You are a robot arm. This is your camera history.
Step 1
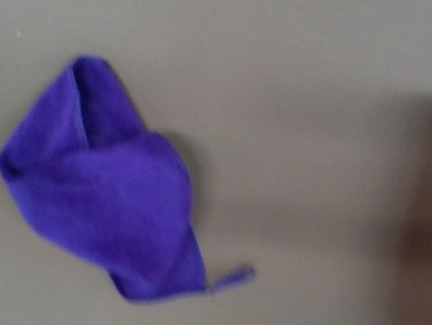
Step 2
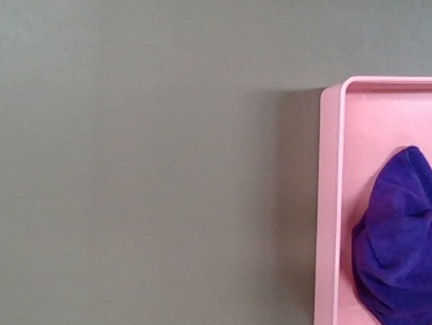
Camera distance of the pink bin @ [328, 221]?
54 centimetres
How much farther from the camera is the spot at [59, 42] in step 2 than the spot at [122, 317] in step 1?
8 centimetres
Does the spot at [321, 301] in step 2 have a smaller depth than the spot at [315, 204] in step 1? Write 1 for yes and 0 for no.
0
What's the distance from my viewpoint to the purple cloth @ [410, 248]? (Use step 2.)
55 centimetres
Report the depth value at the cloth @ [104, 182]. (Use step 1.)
38 centimetres
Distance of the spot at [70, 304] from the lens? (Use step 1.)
46 centimetres
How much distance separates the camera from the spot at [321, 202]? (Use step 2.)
58 centimetres
